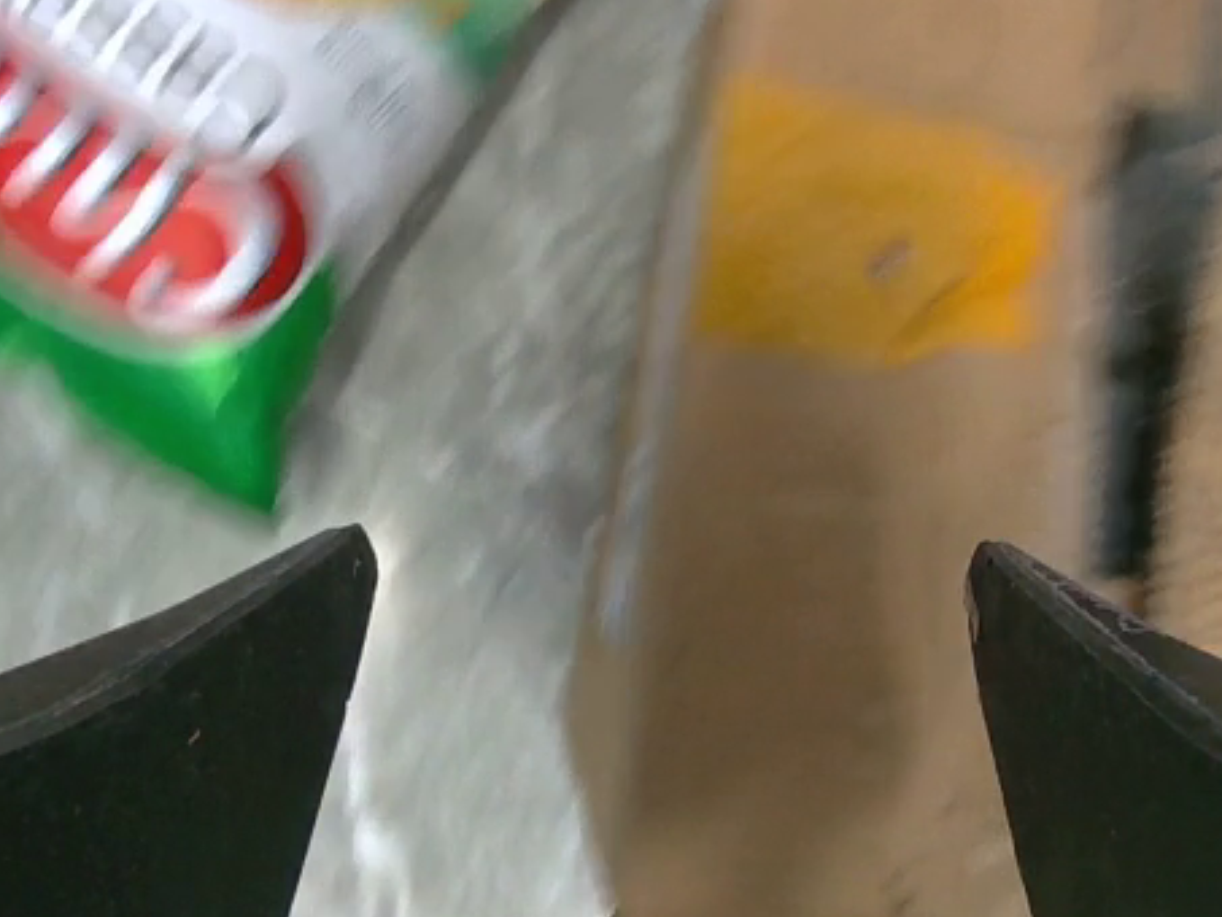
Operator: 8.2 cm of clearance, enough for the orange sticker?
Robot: Yes
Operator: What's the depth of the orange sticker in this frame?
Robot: Roughly 18.5 cm
